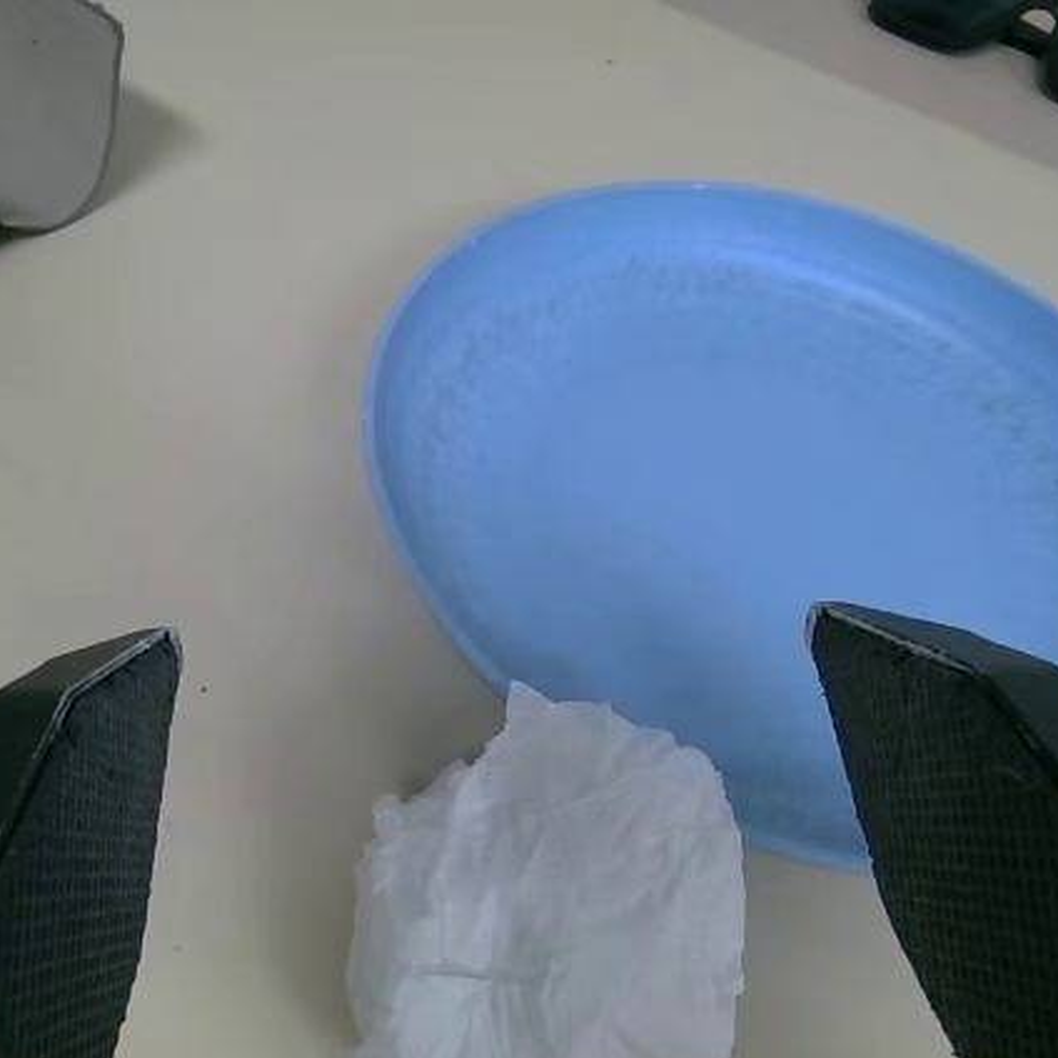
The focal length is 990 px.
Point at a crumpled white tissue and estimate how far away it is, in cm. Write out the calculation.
Location: (542, 959)
Opposite edges: (355, 928), (743, 967)
Size in pixels = sqrt((743 - 355)^2 + (967 - 928)^2) = 390 px
Physical size ≈ 5.1 cm
Distance from the camera = focal length * physical size / size in pixels = 990 * 5.1 / 390 = 12.9 cm
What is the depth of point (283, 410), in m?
0.24
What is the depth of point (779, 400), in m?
0.26
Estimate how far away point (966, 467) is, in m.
0.25
